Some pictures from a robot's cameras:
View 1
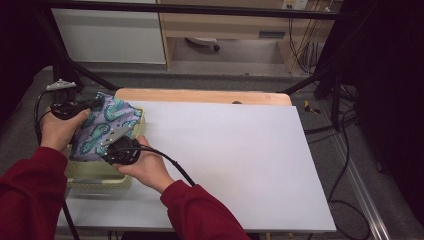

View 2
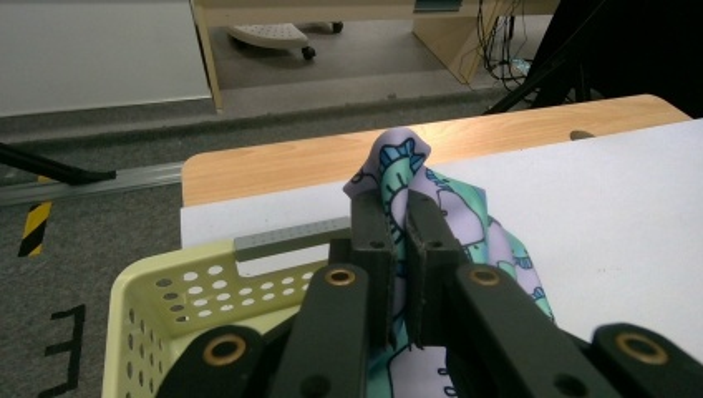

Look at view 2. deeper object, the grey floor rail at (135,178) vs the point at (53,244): The grey floor rail at (135,178)
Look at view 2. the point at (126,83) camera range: 47.0 inches
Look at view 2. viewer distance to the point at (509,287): 2.7 inches
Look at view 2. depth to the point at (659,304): 12.9 inches
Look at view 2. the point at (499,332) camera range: 2.2 inches
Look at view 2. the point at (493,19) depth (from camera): 60.0 inches
